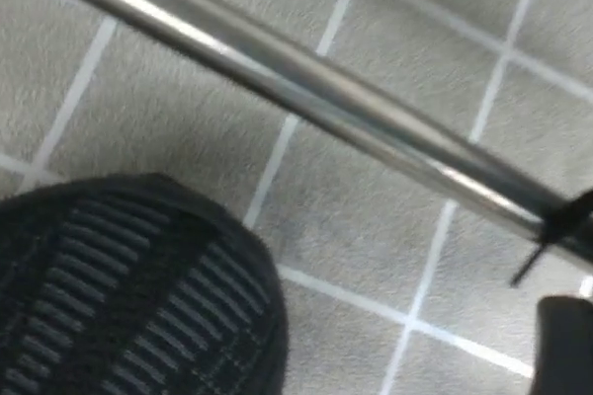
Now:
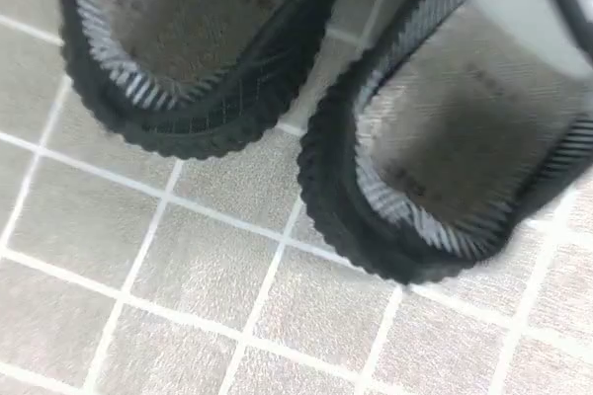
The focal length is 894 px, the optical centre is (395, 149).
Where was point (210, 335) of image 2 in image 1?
out of view
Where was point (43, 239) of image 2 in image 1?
out of view
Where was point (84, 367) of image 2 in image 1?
out of view
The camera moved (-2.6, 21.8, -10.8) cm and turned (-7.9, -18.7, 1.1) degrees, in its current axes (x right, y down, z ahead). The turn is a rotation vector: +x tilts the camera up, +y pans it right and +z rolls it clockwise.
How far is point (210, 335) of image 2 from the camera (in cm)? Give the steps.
Same point in image 1: out of view, so can't triangulate
Depth ~ 33.3 cm
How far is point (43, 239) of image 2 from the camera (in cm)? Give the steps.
Same point in image 1: out of view, so can't triangulate
Depth ~ 32.9 cm
